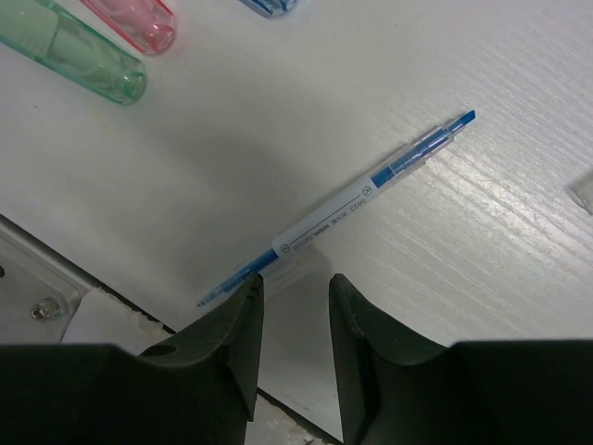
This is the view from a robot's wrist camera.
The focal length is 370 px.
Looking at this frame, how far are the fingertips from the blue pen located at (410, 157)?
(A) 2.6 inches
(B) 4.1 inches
(A)
